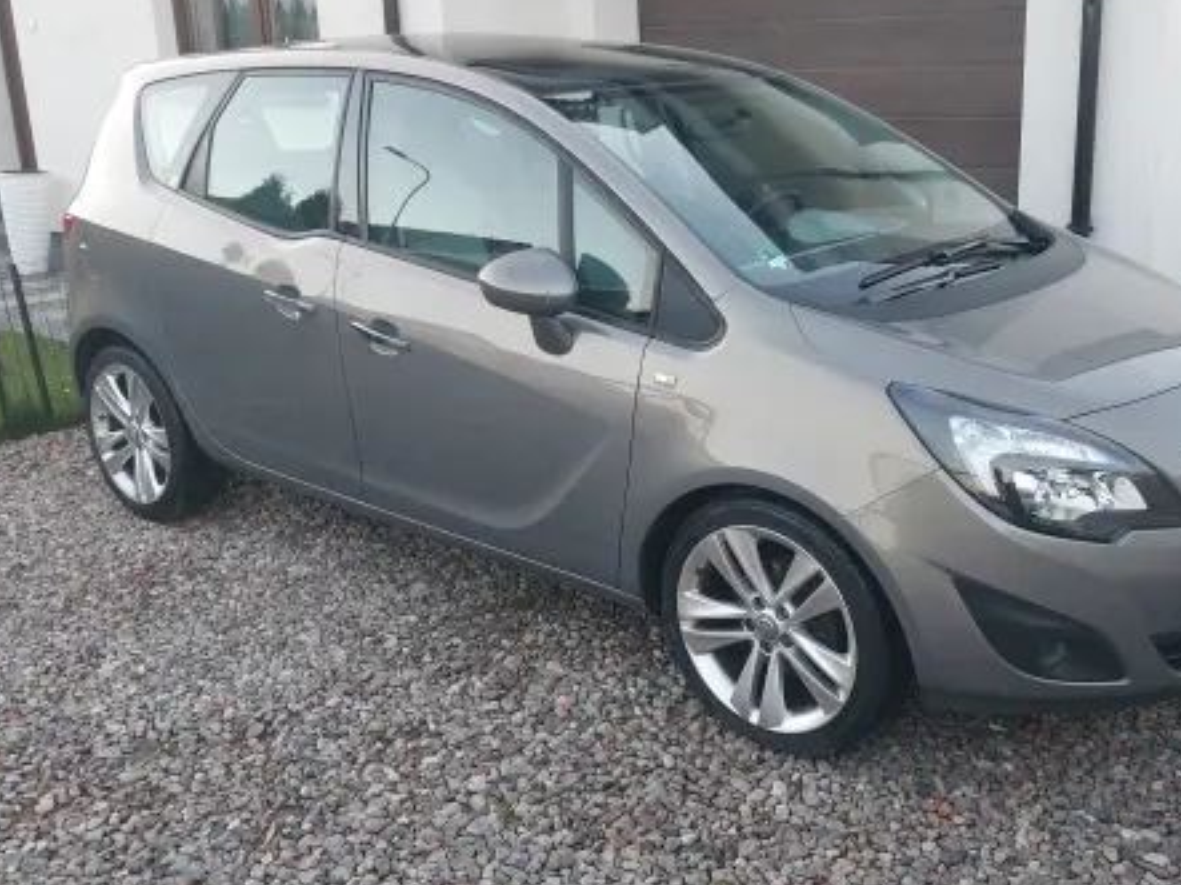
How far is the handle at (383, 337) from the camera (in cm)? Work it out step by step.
Endpoints: (357, 319), (398, 354)
True span ~ 14.1 cm
Apparent span = sqrt((398 - 357)**2 + (354 - 319)**2) = 54 px
Focal length ~ 1480 px
Depth = focal length * true span / apparent span = 1480 * 14.1 / 54 = 386.4 cm
